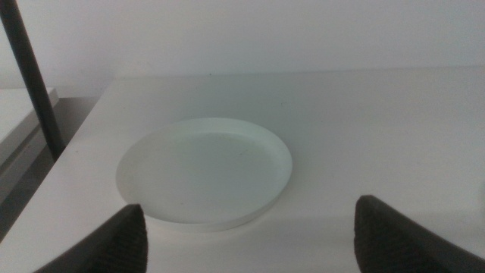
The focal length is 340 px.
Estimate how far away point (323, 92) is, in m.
0.550
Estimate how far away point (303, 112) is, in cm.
49.6
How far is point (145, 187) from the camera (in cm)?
35.6
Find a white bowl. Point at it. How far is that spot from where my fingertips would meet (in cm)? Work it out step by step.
Where the fingertips would meet: at (256, 220), depth ≈ 11.9 cm
White bowl: at (205, 171), depth ≈ 37.9 cm
Forward = object depth - fingertip depth = 37.9 - 11.9 = 26.0 cm
Right of the fingertips ≈ -4.8 cm
Down from the fingertips ≈ 0.8 cm
Distance = √(forward² + right² + down²) = √(26.0² + (-4.8)² + 0.8²) = 26.5 cm
